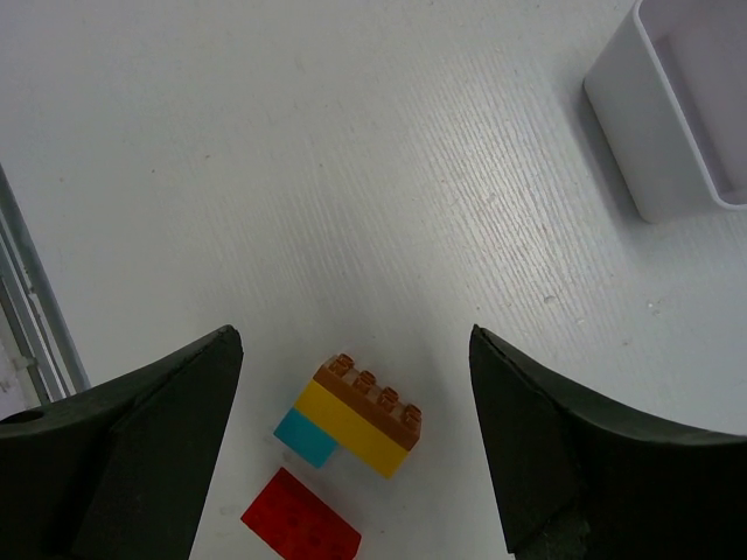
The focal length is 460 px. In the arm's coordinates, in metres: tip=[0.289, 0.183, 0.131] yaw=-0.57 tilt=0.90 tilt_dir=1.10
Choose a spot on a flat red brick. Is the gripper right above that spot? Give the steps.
Flat red brick: pixel (300, 517)
Where the gripper would land: (387, 317)
Error right in the picture ≈ -0.048 m
Error up in the picture ≈ -0.115 m
Picture right, in the arm's axes = (cos(yaw), sin(yaw)) = (cos(-0.57), sin(-0.57)) = (0.842, -0.540)
Picture up, in the arm's axes = (-sin(yaw), cos(yaw)) = (0.540, 0.842)
Move = error right · picture right + error up · picture up = -0.048 · (0.842, -0.540) + (-0.115) · (0.540, 0.842) = (-0.103, -0.071) m
New position = tip + move = (0.289, 0.183) + (-0.103, -0.071) = (0.186, 0.112) m
Distance to move = √((-0.103)² + (-0.071)²) = 0.125 m
Lined up (within 0.02 m)? 0.125 ≥ 0.02, so no
